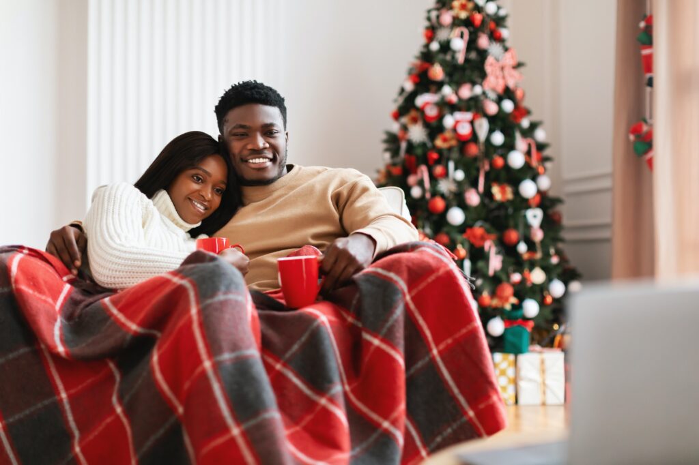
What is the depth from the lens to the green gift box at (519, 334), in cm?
273.8
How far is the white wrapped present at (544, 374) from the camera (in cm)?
273.2
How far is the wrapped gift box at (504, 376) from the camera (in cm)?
274.6
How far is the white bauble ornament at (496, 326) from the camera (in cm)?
286.5
